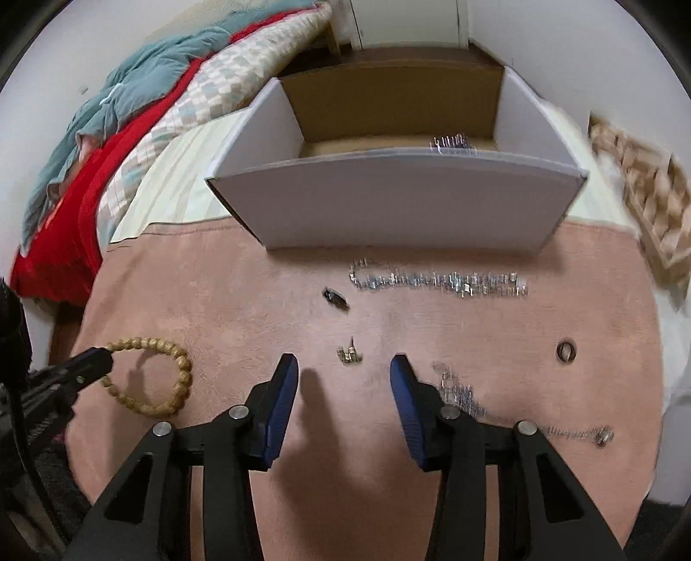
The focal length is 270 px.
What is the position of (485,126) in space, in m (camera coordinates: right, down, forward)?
(0.116, -0.136, 0.163)

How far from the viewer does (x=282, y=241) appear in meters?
0.163

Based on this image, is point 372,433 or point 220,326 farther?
point 220,326

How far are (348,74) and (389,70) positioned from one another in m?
0.030

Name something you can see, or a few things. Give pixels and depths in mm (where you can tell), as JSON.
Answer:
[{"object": "silver chain bracelet", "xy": [440, 283]}, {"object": "white open box", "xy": [401, 212], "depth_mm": 124}, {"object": "small gold charm", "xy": [350, 354], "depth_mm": 134}, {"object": "thin necklace", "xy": [462, 395]}, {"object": "dark ring", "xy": [566, 351]}]

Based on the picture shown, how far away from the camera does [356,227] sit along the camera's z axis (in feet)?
0.463

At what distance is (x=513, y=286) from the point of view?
12.8cm

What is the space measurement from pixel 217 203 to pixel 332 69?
0.479 ft

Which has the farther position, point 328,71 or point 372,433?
point 328,71

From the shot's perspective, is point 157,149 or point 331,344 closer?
point 331,344

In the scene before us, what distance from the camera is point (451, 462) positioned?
0.177 feet

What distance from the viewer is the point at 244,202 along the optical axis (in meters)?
0.128

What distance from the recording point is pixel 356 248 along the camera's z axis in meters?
0.157

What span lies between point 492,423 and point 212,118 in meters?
0.553

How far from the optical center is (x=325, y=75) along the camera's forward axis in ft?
0.484

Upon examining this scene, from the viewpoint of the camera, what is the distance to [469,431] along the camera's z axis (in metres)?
0.063

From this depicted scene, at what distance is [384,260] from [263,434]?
11.3cm

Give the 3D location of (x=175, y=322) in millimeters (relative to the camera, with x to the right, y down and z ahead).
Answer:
(-123, 21, 166)
